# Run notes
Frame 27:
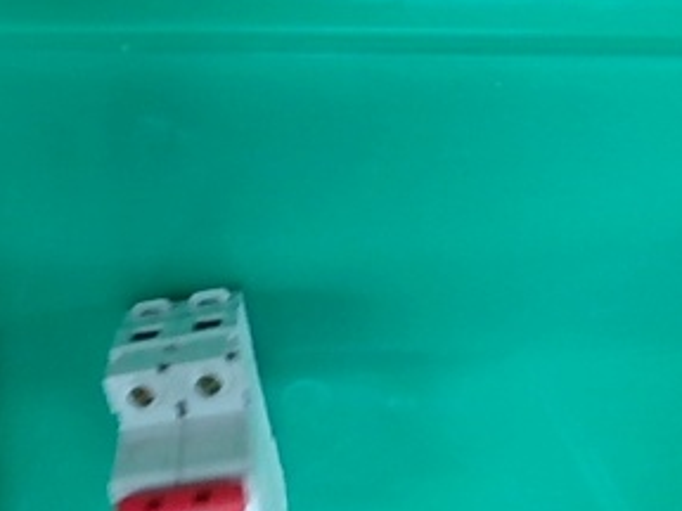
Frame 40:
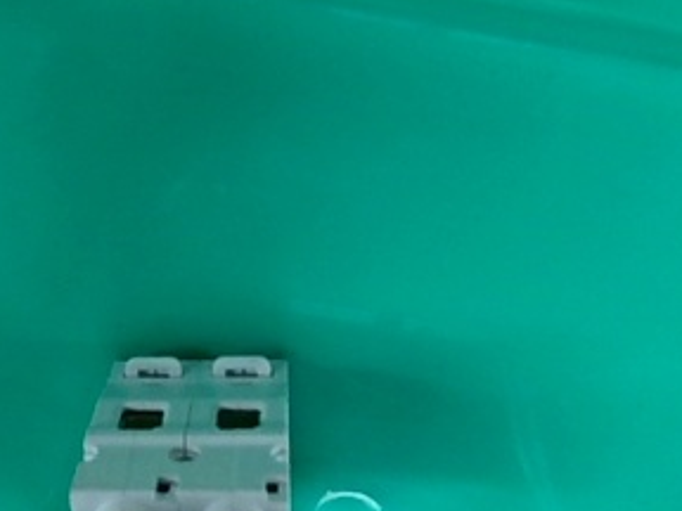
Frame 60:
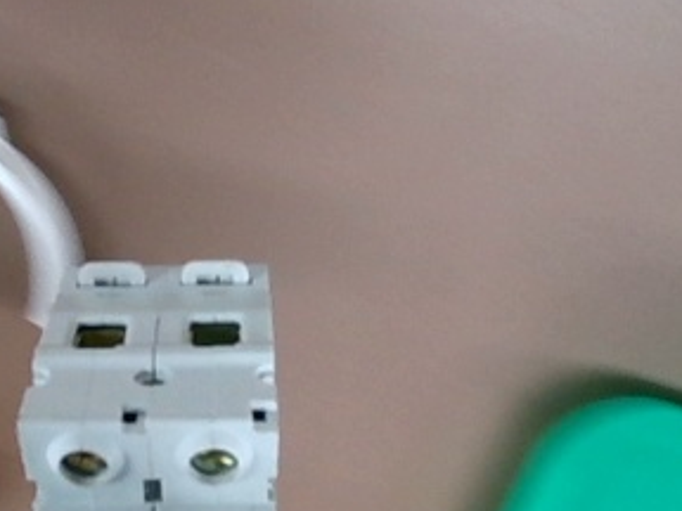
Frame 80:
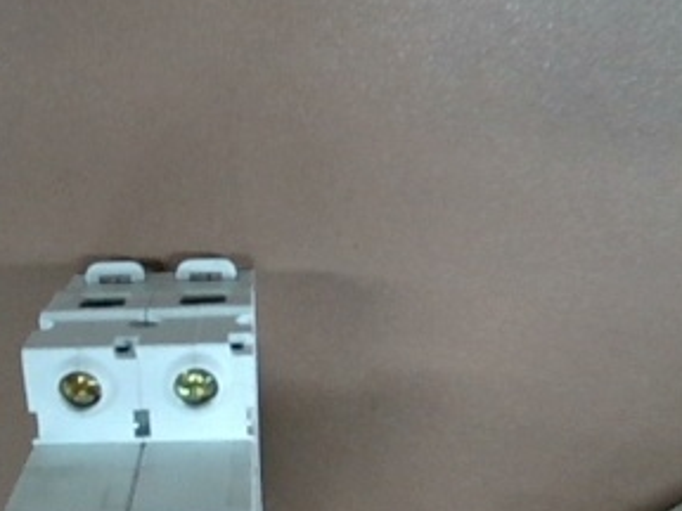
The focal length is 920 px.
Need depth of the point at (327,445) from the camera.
18.5 cm

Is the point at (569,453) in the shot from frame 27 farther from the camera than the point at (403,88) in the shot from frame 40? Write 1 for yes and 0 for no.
1

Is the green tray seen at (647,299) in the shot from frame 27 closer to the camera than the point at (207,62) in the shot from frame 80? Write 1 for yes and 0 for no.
0

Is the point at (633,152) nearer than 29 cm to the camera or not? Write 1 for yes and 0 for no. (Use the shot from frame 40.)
1

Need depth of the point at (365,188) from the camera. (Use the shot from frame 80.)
16.9 cm

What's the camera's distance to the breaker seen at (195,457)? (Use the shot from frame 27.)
21.9 cm

